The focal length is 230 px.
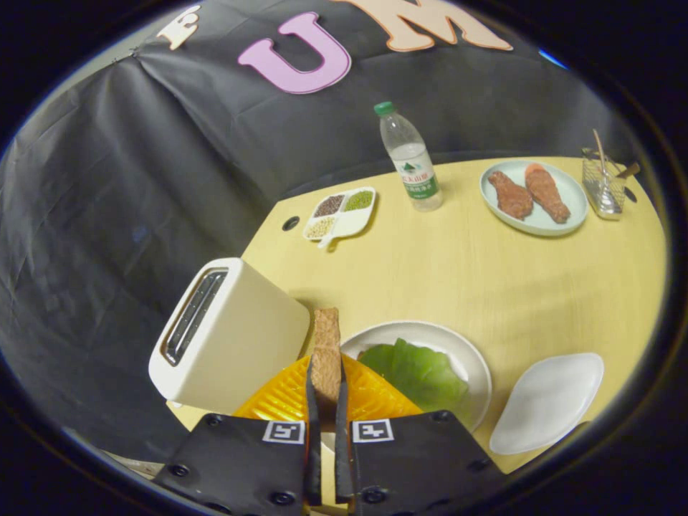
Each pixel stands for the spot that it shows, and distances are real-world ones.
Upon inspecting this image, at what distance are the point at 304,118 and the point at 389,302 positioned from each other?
62.1 centimetres

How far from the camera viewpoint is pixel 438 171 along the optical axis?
485 millimetres

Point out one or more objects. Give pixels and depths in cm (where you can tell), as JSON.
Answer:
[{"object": "yellow table", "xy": [509, 279], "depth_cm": 25.8}, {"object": "cream toaster", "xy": [230, 333], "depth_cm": 22.4}, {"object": "leafy greens", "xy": [420, 373], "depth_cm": 20.9}, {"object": "round white plate", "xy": [474, 358], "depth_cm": 20.4}, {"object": "water bottle", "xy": [411, 158]}, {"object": "oblong white tray", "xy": [549, 401]}]

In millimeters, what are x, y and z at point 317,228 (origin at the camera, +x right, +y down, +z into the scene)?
(-59, -74, 513)

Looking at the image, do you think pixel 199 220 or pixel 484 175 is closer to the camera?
pixel 484 175

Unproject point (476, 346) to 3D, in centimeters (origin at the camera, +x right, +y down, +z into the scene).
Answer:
(15.9, 11.7, 22.7)

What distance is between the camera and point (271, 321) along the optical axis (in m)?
0.277

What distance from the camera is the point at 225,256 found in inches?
32.45

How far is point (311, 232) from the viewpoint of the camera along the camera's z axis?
0.516 meters

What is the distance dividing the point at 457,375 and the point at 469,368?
0.056ft

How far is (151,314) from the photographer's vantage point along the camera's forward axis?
577 millimetres

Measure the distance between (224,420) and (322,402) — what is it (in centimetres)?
4.7

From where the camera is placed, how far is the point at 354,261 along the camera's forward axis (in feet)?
1.372

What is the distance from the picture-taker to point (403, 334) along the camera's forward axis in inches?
10.15

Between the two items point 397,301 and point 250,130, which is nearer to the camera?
point 397,301

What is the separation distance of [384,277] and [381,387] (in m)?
0.274

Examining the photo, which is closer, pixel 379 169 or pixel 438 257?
pixel 438 257

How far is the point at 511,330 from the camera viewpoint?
0.216 meters
